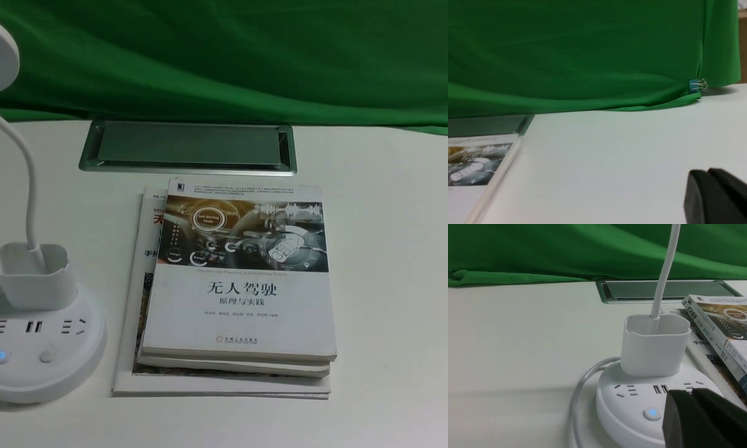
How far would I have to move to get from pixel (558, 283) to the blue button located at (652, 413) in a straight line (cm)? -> 42.4
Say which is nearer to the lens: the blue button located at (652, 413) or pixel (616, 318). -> blue button located at (652, 413)
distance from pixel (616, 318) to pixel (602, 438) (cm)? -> 26.0
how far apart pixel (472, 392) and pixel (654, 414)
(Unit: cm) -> 20.8
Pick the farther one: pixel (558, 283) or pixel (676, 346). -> pixel (558, 283)
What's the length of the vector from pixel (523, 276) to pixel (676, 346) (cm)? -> 42.9
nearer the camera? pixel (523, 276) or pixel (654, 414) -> pixel (654, 414)
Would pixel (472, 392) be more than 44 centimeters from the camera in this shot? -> No.
